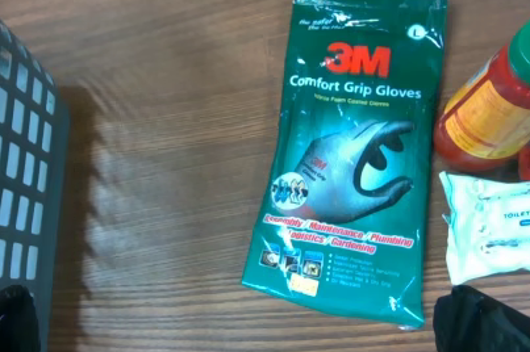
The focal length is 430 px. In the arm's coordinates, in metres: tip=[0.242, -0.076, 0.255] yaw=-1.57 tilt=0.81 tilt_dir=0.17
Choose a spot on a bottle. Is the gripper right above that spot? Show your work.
Bottle: at (497, 110)
Where the gripper would land: (299, 306)
Offset right in the picture ≈ 0.130 m
Offset up in the picture ≈ 0.113 m
Picture right, in the arm's axes = (cos(yaw), sin(yaw)) = (cos(-1.57), sin(-1.57)) = (0.001, -1.000)
Picture up, in the arm's axes = (-sin(yaw), cos(yaw)) = (1.000, 0.001)
Move = offset right · picture right + offset up · picture up = 0.130 · (0.001, -1.000) + 0.113 · (1.000, 0.001) = (0.113, -0.130) m
New position = tip + move = (0.242, -0.076) + (0.113, -0.130) = (0.355, -0.206) m
Distance to move = √(0.113² + (-0.130)²) = 0.172 m
Lined up (within 0.02 m)? 0.172 ≥ 0.02, so no
